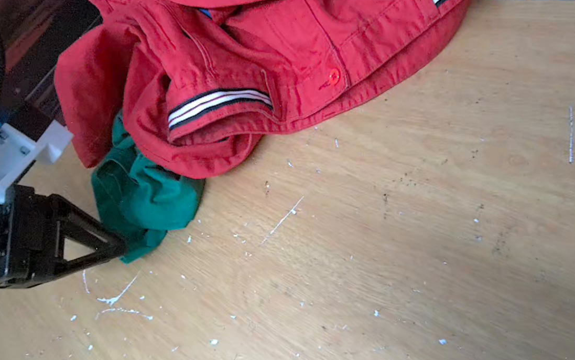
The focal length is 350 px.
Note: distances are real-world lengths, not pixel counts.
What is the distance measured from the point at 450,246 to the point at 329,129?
156 mm

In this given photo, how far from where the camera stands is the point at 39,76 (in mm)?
571

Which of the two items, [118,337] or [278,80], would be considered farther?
[278,80]

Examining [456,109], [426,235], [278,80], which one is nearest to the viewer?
[426,235]

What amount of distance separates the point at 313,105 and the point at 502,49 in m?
0.174

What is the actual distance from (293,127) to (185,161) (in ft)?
0.378

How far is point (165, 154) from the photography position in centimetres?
33.5

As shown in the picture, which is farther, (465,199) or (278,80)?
(278,80)

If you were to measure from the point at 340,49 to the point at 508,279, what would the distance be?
22.9 cm

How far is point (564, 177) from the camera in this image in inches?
10.47

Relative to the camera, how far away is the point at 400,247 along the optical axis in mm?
274

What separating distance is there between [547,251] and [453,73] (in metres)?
0.175

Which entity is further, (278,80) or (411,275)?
(278,80)

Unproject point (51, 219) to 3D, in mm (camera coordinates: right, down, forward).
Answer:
(-190, 30, 270)

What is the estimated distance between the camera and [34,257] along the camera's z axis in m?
0.254

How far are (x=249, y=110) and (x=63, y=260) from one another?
0.675ft

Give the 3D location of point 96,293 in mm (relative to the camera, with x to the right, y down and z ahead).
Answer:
(-200, 112, 348)

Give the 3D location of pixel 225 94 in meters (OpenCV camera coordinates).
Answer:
(-0.058, -0.071, 0.330)

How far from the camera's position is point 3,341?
13.97 inches

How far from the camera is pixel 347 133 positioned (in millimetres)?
352

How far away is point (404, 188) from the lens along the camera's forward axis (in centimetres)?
30.1

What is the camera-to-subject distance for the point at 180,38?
13.73 inches

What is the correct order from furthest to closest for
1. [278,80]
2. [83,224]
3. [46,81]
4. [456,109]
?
[46,81]
[278,80]
[456,109]
[83,224]
